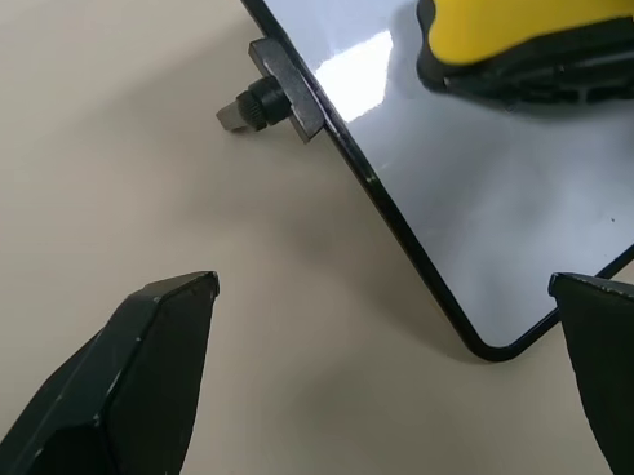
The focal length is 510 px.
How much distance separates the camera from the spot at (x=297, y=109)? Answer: ~14.1 centimeters
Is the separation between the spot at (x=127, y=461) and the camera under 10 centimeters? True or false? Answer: true
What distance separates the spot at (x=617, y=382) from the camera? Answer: ~7.8 centimeters
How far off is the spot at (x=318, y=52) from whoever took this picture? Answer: ~14.6 centimeters
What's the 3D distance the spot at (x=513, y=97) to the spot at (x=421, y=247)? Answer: ~4.9 centimeters
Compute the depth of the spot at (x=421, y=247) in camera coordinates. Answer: ~14.5 centimeters
